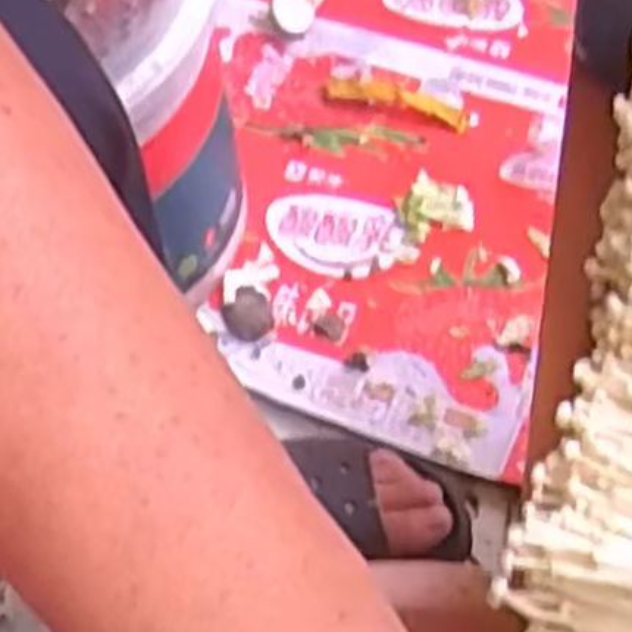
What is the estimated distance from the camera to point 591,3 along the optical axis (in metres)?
0.481

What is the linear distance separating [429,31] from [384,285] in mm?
237

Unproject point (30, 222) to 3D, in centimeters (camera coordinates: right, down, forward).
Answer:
(-4.9, -1.6, 20.1)

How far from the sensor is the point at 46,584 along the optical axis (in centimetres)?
18.8

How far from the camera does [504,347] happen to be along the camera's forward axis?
754 mm

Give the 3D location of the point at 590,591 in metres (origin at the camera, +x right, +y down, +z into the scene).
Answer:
(0.091, 0.091, 0.360)

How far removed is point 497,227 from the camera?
80.5 centimetres

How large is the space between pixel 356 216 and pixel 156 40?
0.267m

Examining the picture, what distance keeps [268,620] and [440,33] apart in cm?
78.5

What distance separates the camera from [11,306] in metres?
0.193

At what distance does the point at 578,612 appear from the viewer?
36.3 centimetres

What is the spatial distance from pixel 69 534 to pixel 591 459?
0.236 metres

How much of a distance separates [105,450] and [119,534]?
14 mm

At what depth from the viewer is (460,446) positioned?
0.719m

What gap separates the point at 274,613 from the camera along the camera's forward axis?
183mm

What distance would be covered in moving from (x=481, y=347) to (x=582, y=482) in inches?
15.03

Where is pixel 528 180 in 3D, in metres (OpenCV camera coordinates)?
(0.155, -0.098, 0.820)

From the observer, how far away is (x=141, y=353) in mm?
198
